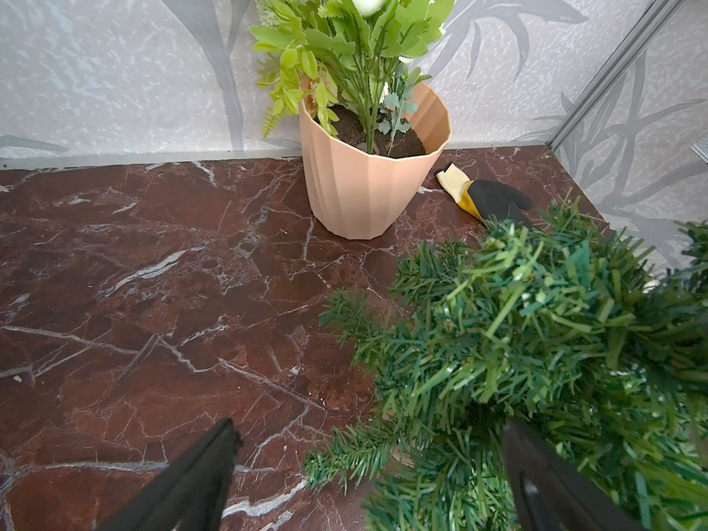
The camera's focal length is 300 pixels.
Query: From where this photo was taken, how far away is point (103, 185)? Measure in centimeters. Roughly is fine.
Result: 46 centimeters
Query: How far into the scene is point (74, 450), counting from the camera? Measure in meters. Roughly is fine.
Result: 0.31 meters
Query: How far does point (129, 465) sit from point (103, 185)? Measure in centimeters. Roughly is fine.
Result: 36 centimeters
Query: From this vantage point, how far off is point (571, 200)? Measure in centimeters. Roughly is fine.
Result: 67 centimeters
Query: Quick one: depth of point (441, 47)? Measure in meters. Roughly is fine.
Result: 0.52 meters
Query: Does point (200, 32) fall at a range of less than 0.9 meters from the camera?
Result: yes
